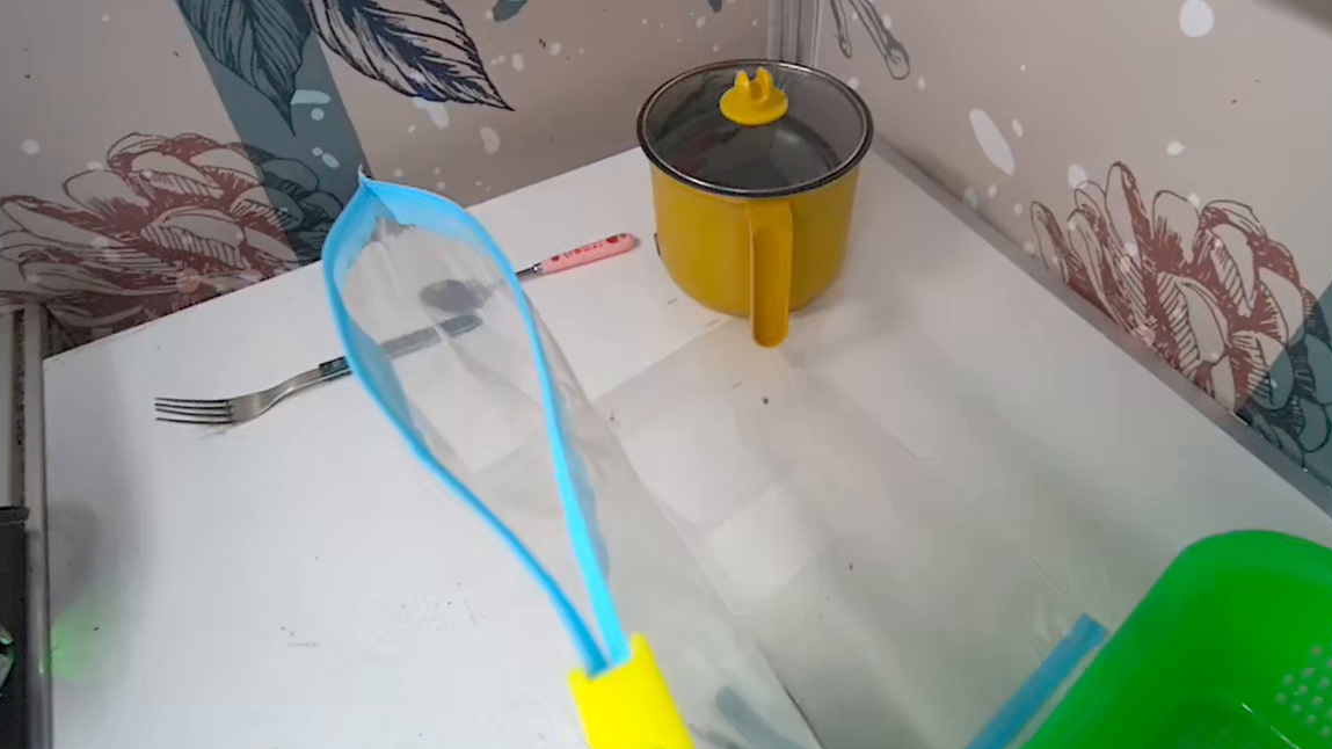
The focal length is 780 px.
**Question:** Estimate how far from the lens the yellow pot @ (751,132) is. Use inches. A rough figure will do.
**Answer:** 22

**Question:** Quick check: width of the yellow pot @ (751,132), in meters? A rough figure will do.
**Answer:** 0.15

